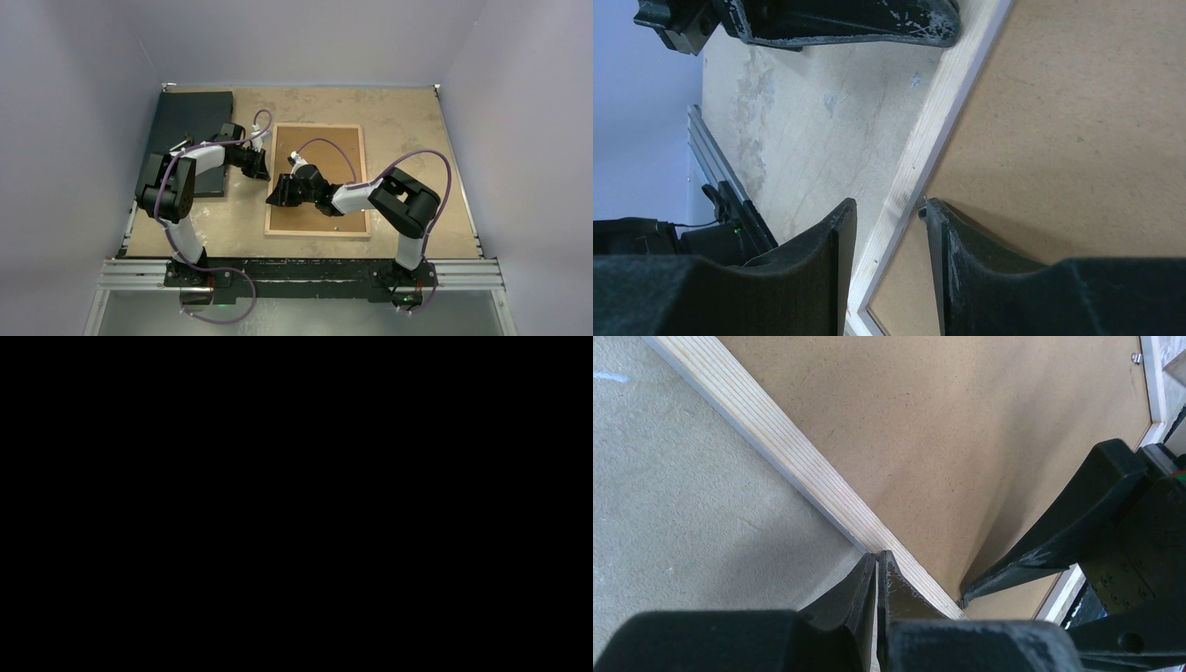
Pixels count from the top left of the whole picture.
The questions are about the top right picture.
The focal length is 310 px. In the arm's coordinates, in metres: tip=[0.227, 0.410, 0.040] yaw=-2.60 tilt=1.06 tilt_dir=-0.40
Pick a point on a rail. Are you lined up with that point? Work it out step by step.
Rail: at (943, 119)
Going straight down, the gripper lands at: (907, 200)
Offset right in the image ≈ 0.022 m
Offset up in the image ≈ 0.040 m
Image right, in the arm's axes = (cos(yaw), sin(yaw)) = (cos(-2.60), sin(-2.60)) = (-0.857, -0.516)
Image up, in the arm's axes = (-sin(yaw), cos(yaw)) = (0.516, -0.857)
Move = offset right × image right + offset up × image up = 0.022 × (-0.857, -0.516) + 0.040 × (0.516, -0.857) = (0.002, -0.046) m
New position = tip + move = (0.227, 0.410) + (0.002, -0.046) = (0.229, 0.364) m
Distance to move = √(0.002² + (-0.046)²) = 0.046 m
Lined up (within 0.02 m)? 0.046 ≥ 0.02, so no
